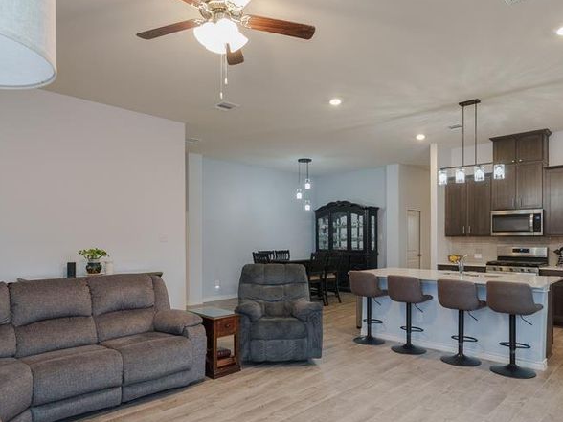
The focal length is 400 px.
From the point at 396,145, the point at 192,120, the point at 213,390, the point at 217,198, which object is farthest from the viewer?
the point at 217,198

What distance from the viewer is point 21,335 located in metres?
3.05

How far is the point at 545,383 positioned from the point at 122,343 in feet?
12.4

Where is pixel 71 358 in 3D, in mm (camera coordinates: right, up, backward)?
(-1523, -1076, -2913)

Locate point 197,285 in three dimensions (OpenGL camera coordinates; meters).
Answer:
(-1.59, -1.44, -7.70)

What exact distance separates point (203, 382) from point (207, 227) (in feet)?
15.6

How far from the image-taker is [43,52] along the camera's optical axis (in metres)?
0.82

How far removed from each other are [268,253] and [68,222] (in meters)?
4.60

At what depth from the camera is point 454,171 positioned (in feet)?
15.7

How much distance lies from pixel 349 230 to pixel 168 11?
705 centimetres

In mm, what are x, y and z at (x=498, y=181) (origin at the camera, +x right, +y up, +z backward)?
(3543, 472, -6530)

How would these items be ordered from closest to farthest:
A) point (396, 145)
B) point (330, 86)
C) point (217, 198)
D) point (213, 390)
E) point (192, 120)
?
point (213, 390)
point (330, 86)
point (192, 120)
point (396, 145)
point (217, 198)

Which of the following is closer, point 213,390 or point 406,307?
point 213,390

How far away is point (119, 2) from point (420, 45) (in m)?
2.36

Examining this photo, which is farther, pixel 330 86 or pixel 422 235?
pixel 422 235

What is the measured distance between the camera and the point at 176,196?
18.6 ft

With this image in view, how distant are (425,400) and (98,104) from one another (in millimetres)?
4791

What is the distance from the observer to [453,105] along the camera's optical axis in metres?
4.96

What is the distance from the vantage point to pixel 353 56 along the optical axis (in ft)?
12.1

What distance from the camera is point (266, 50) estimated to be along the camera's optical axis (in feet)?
11.8

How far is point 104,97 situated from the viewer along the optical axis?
4818 millimetres

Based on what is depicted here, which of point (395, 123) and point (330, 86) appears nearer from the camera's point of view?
point (330, 86)

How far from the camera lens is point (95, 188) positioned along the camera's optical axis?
4.95 m
